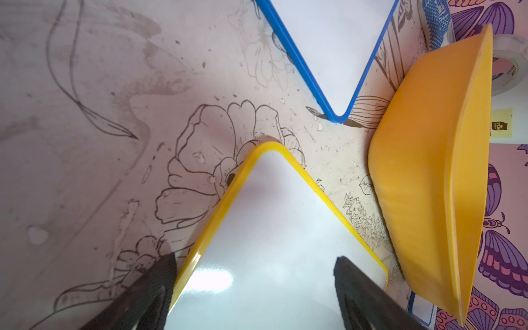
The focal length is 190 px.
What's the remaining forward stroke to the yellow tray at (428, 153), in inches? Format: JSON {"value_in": 3.0}
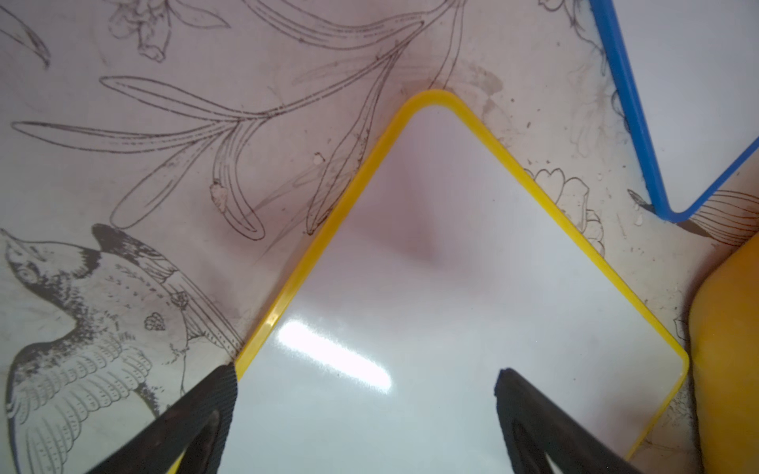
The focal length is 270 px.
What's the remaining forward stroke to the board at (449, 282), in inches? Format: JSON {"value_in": 2.0}
